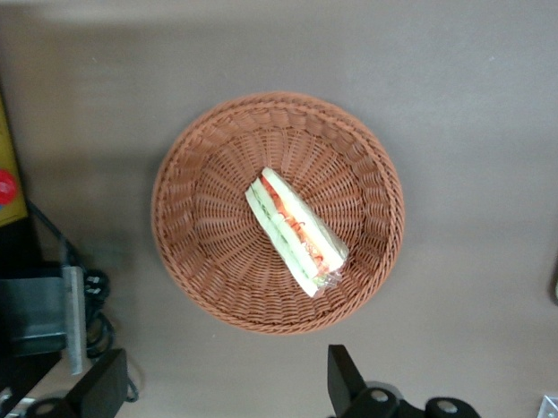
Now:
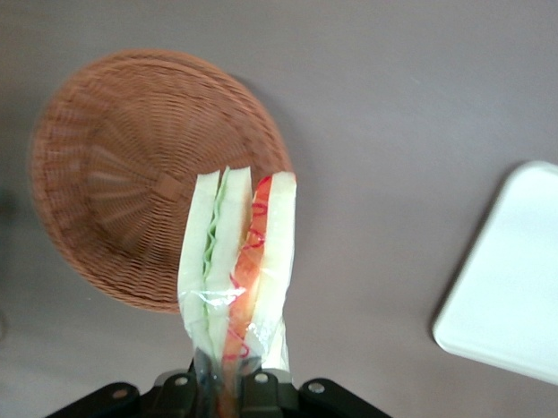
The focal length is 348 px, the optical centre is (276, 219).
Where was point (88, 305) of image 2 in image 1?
[214, 342]
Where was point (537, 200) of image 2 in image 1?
out of view
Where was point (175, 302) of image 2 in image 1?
[302, 321]
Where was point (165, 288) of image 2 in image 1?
[289, 311]
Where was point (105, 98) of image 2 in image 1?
[204, 149]
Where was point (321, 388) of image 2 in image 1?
on the gripper
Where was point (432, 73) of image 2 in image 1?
[509, 45]
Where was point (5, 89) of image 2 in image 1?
[110, 163]
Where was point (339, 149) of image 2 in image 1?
[428, 141]
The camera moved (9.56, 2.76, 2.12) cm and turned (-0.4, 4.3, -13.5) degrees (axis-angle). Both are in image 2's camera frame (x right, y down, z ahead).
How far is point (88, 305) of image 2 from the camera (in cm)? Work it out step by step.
Same point in image 1: (214, 342)
Lens distortion: small
With the camera's turn undone = (214, 342) rotated by (0.4, -4.3, 13.5) degrees = (160, 320)
Shift in x = 160 - 88 = 72 px
Pixels from centre = 160 - 276 = -116 px
Depth = (focal length · move right - pixels from centre · move ahead) / shift = (348 · 9.56 - (-116) · 2.12) / 72 = (3326.88 - (-245.92)) / 72 = 3572.8 / 72 = 49.6 cm
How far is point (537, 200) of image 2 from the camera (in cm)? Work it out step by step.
Same point in image 1: out of view, so can't triangulate
Depth by eye ≈ 41.5 cm
